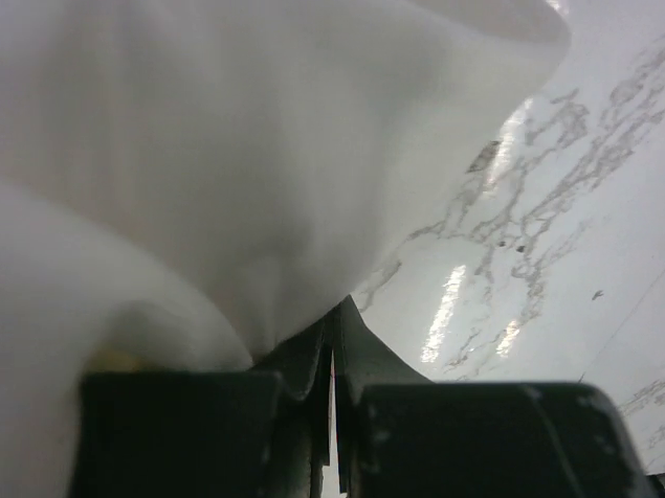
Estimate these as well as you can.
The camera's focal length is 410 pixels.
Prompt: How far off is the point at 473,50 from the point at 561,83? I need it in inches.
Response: Close to 1.2 in.

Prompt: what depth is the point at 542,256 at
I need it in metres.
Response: Close to 0.157 m.

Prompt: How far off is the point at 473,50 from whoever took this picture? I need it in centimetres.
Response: About 10.4 cm.

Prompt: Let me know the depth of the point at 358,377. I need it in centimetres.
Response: Roughly 7.6 cm from the viewpoint.

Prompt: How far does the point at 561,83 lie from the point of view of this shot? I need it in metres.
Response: I'd estimate 0.114 m.

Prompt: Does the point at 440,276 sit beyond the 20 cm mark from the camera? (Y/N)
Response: N

